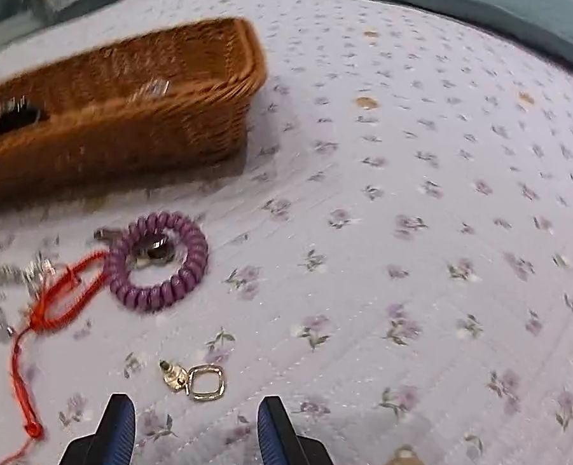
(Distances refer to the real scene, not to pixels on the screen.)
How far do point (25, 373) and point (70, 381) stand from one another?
0.084 feet

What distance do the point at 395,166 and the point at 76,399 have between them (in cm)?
21.9

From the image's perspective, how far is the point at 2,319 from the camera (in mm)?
159

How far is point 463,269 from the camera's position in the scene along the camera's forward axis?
0.580 ft

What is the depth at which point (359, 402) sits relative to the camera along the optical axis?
13.0 cm

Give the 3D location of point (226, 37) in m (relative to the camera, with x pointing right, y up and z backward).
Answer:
(-0.043, 0.179, -0.319)

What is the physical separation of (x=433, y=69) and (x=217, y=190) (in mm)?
323

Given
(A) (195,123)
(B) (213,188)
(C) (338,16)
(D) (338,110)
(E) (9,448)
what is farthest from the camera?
(C) (338,16)

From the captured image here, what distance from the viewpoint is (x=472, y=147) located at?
0.873 feet

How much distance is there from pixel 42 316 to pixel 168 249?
73mm

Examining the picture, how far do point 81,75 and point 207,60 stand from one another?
0.122m

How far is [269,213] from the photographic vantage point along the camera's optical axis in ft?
0.691

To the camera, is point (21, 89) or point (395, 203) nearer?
point (395, 203)

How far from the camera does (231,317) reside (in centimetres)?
16.0

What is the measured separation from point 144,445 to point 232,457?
33 mm

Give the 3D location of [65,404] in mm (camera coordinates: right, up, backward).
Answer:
(-88, -69, -128)

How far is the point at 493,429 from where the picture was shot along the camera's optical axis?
118 mm

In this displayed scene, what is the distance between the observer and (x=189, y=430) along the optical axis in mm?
122

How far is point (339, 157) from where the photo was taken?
0.247 m

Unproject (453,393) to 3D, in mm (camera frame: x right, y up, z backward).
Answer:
(67, -56, -130)

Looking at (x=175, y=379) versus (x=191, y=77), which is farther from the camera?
(x=191, y=77)

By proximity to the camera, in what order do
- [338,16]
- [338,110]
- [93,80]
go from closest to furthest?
1. [338,110]
2. [93,80]
3. [338,16]

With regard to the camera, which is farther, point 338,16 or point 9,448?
point 338,16
